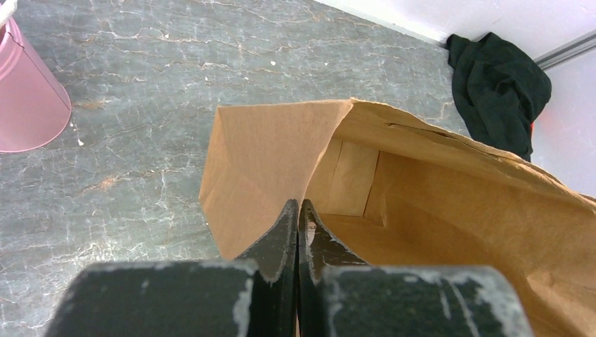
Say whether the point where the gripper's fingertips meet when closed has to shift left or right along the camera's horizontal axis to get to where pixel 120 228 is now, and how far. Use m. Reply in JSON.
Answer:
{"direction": "left", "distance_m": 0.215}

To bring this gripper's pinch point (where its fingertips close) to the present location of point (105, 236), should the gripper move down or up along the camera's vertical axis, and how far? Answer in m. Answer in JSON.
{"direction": "down", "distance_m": 0.060}

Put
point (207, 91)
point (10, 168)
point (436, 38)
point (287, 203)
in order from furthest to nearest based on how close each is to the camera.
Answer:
point (436, 38), point (207, 91), point (10, 168), point (287, 203)

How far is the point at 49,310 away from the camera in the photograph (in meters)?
0.318

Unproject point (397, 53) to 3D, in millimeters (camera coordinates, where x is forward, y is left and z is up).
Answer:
(606, -189, 233)

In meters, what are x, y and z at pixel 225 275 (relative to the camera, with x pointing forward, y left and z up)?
(0.033, 0.008, -0.012)

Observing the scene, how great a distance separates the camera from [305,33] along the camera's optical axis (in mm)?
525

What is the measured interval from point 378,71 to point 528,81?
0.341m

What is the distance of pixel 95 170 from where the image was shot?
1.182 ft

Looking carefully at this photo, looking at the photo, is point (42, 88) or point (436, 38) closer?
point (42, 88)

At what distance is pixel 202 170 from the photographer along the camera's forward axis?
1.343 ft

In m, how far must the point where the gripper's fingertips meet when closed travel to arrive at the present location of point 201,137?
0.309

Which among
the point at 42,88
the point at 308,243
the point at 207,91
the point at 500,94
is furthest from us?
the point at 500,94

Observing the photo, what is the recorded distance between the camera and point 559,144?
69.2 centimetres

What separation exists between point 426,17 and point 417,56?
8.0cm

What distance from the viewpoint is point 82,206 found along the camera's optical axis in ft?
1.142

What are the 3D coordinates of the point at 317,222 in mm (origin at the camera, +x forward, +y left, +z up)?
(112, -5, -20)

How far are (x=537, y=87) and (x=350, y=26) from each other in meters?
0.434

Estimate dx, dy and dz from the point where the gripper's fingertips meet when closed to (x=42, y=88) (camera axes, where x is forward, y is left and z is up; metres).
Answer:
(0.136, 0.245, 0.096)

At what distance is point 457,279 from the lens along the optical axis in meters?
0.032

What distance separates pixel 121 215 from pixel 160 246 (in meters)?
0.059

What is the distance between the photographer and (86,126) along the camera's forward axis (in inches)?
14.42

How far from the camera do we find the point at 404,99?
1.924ft

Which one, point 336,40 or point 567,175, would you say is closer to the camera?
point 336,40

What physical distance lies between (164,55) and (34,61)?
0.173 meters

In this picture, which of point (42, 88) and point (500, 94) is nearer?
point (42, 88)

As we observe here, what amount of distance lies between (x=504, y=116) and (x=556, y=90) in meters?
0.234
